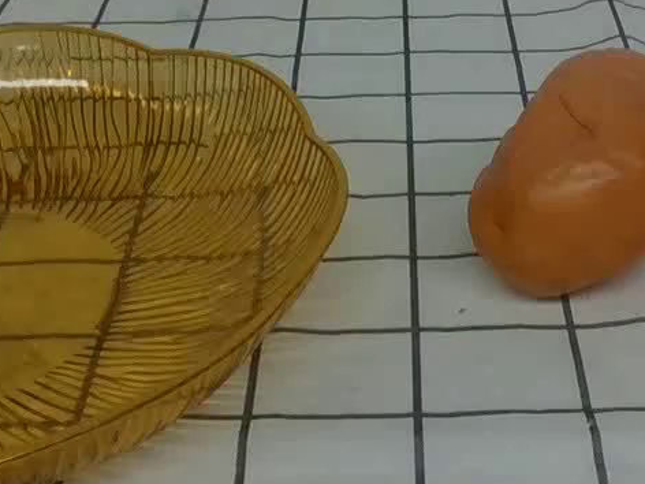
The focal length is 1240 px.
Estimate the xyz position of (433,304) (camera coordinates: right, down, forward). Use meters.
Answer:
(0.035, 0.020, 0.388)

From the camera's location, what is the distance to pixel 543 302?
38.4cm

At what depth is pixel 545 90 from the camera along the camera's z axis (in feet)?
1.25

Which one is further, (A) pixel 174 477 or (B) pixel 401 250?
(B) pixel 401 250

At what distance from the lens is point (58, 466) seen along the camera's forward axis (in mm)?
306

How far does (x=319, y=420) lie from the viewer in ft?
1.13

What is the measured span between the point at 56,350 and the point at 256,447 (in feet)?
0.26

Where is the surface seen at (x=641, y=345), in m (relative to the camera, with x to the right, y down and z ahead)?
(0.095, 0.031, 0.363)

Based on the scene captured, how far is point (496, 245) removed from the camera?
37.4cm

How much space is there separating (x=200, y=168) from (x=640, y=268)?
0.521 feet

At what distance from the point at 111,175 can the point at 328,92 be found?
10.3 centimetres

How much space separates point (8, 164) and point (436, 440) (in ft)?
0.70

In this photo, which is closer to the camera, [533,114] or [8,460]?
[8,460]

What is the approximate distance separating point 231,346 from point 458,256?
11.9 centimetres

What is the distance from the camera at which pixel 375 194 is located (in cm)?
44.5

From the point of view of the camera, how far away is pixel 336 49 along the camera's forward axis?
544mm

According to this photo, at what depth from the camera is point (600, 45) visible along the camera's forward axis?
0.54 m

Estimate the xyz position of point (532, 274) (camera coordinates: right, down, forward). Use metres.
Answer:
(0.063, 0.010, 0.371)

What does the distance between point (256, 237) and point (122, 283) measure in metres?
0.04

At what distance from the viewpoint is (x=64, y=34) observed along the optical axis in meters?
0.47
